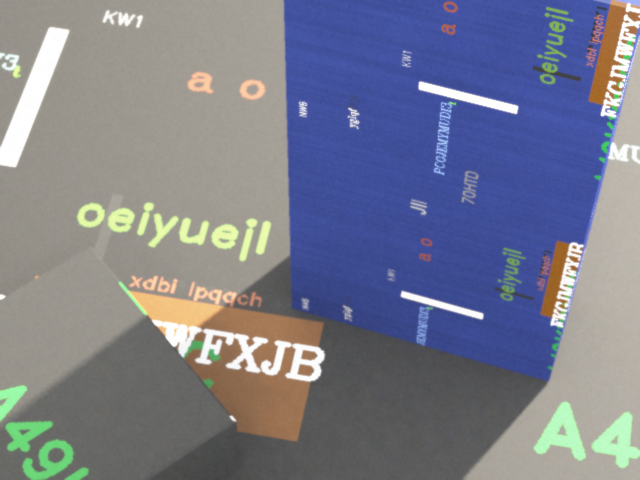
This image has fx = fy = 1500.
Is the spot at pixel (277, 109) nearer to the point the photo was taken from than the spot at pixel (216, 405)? No
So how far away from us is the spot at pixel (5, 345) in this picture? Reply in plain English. Depth: 18.4 inches.
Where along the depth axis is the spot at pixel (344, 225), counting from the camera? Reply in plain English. Its depth is about 18.1 inches.
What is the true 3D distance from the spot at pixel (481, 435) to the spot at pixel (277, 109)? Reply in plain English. It comes to 6.0 inches.
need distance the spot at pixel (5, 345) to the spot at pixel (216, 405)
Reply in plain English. About 2.8 inches.
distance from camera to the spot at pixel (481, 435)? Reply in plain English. Looks like 18.9 inches.
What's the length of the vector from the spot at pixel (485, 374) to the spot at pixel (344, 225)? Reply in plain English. Close to 3.0 inches.
